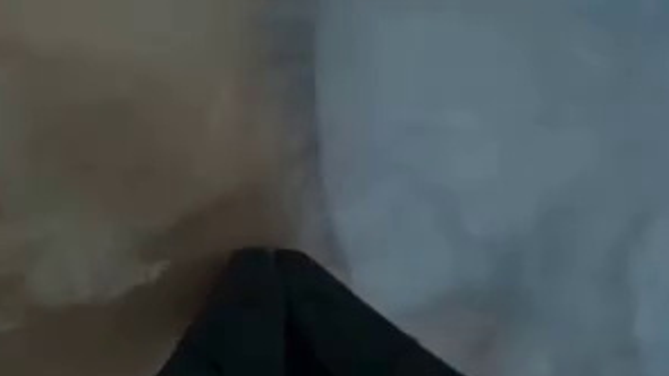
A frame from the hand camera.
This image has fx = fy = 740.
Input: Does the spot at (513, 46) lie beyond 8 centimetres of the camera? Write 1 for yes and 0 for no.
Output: 1
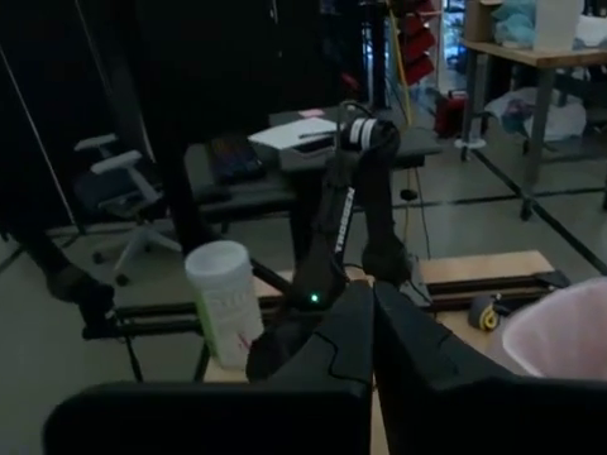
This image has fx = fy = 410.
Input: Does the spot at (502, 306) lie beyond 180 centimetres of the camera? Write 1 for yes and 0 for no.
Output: 0
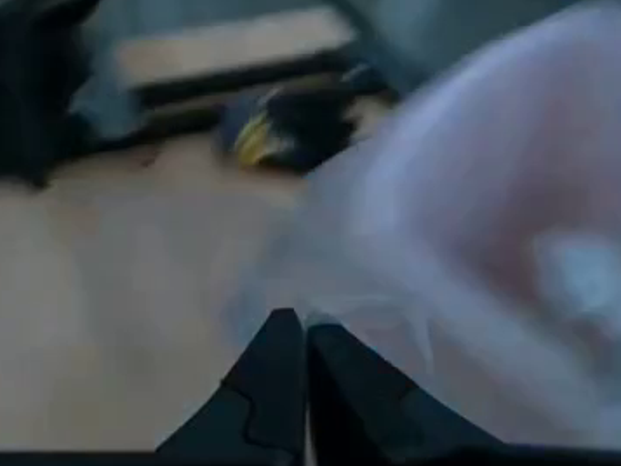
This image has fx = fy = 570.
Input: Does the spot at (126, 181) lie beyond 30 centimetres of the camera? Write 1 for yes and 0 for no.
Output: 1
